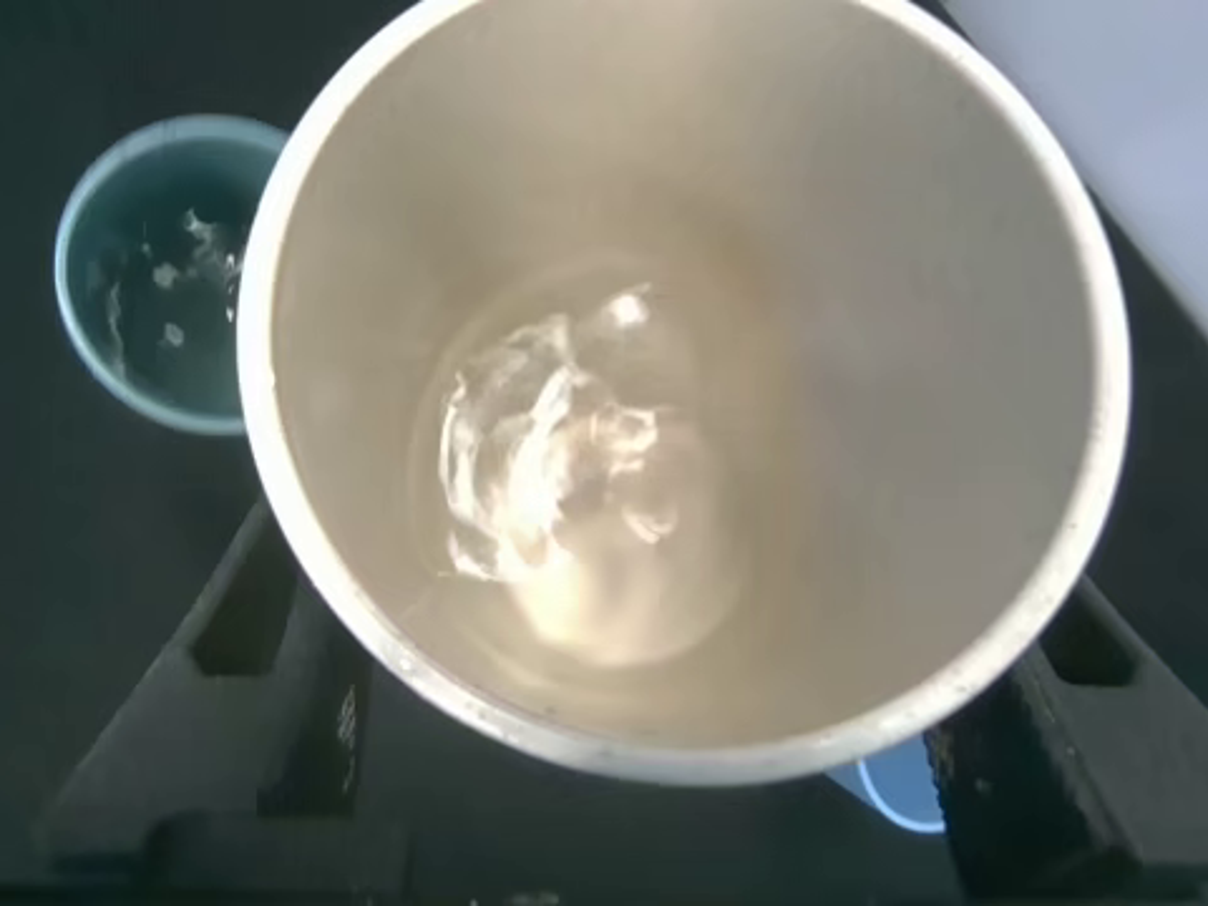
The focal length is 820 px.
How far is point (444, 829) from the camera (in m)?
0.314
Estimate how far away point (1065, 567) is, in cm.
7.1
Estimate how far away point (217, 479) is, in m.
0.281
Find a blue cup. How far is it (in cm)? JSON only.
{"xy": [162, 202], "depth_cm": 21.1}
